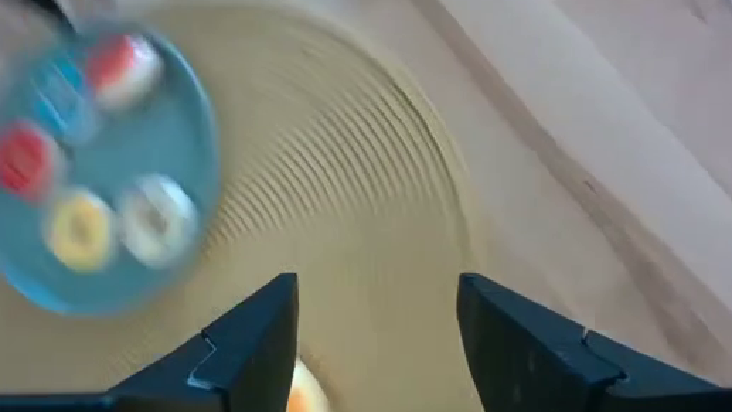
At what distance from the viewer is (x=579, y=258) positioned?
233mm

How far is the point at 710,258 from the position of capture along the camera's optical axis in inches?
8.68

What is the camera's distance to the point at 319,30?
27.6cm

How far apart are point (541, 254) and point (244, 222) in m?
0.167

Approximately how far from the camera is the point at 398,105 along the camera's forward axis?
10.25 inches

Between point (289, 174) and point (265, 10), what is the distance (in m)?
0.104

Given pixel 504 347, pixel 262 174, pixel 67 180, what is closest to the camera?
pixel 504 347

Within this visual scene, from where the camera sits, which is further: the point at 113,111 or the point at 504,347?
the point at 113,111

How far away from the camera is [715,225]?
221 mm

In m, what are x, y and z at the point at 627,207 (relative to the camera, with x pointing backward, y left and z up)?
(-0.230, -0.128, -0.001)

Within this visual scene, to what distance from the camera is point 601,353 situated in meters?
0.069

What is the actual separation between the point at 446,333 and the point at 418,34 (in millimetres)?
165

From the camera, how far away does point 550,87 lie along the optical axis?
24.5 centimetres

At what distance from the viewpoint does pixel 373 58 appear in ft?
0.872

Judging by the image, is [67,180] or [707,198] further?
[67,180]

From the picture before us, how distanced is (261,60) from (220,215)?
0.099 metres

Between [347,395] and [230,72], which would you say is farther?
[230,72]

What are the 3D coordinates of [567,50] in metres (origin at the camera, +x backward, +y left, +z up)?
(-0.245, -0.103, 0.080)

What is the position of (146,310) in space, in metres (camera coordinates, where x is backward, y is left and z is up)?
(-0.283, 0.139, -0.066)

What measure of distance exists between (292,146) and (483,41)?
12.1 centimetres

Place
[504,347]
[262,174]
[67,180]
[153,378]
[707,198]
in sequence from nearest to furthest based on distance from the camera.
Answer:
[153,378] < [504,347] < [707,198] < [262,174] < [67,180]

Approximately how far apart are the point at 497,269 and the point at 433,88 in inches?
4.09

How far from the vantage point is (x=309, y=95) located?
27.3cm
